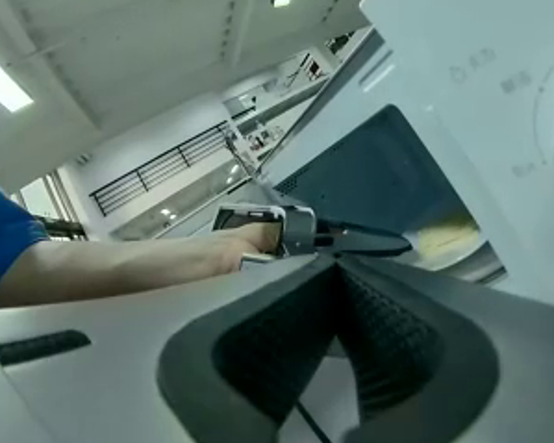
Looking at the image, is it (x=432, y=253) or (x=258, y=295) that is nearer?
(x=258, y=295)

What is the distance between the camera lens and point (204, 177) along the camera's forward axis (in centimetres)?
433.3

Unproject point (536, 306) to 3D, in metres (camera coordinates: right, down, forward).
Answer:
(0.066, 0.029, 0.059)

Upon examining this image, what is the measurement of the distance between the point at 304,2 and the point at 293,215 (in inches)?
137.98

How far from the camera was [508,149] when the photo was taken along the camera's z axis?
0.054 metres

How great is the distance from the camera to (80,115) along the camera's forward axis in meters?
2.482

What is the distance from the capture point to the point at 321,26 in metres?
3.177

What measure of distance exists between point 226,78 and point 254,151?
1116 millimetres

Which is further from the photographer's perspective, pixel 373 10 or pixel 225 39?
pixel 225 39

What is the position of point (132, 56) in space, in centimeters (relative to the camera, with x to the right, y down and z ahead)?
(-149.2, -147.2, 231.7)

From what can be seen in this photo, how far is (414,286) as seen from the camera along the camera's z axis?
8.3 cm

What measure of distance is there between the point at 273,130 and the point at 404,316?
10.216 feet

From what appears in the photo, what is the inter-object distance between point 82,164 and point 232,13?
342.8 cm

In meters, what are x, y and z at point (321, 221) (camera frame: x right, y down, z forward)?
(0.041, 0.001, 0.266)

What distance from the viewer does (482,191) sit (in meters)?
0.101

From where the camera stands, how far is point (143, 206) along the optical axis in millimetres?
4391

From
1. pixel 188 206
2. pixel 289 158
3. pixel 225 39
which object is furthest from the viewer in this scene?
pixel 188 206

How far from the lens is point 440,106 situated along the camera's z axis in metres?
0.063

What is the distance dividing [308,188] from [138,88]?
10.867 feet

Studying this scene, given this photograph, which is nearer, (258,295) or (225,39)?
(258,295)

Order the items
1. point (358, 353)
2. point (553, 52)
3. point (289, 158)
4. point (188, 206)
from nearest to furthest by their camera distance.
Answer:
point (553, 52) < point (358, 353) < point (289, 158) < point (188, 206)

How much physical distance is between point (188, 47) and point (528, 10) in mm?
3341

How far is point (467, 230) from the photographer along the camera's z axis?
9.56 inches
